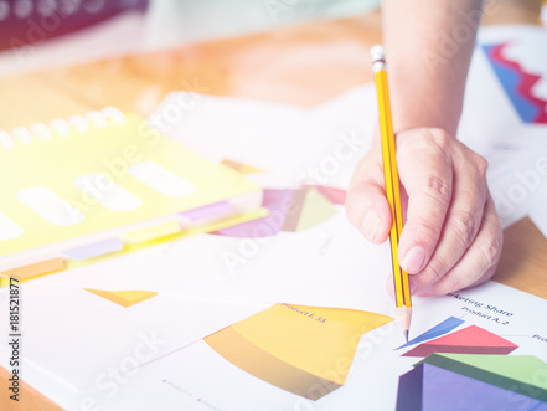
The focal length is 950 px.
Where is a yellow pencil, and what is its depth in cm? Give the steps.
Position in the image: (391, 189)
Edges: (378, 45), (406, 338)
Size in pixels = √((406 − 378)² + (338 − 45)²) = 294 px
True size ≈ 17.5 cm
Depth = focal length × true size ÷ size in pixels = 950 × 17.5 ÷ 294 = 56.5 cm
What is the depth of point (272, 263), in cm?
58.4
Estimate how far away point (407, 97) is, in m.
0.653
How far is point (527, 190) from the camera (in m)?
0.662
